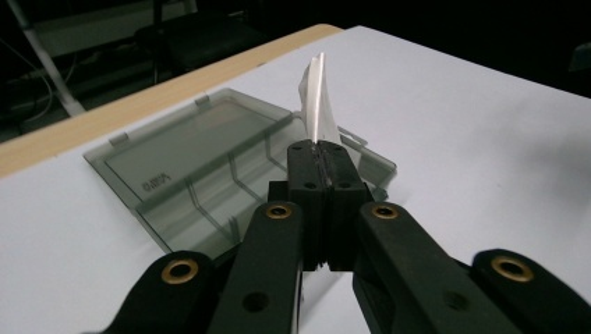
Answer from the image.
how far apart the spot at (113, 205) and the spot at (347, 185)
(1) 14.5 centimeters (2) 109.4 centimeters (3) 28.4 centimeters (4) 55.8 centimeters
3
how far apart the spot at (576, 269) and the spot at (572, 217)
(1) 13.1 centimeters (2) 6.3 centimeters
2
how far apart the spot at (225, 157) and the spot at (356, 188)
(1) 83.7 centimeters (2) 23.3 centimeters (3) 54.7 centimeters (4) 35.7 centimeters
2
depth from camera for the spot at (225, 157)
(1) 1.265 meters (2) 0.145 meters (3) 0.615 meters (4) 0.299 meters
4
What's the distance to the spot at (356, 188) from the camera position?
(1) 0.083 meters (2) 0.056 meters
1
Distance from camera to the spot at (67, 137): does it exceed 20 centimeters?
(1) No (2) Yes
2
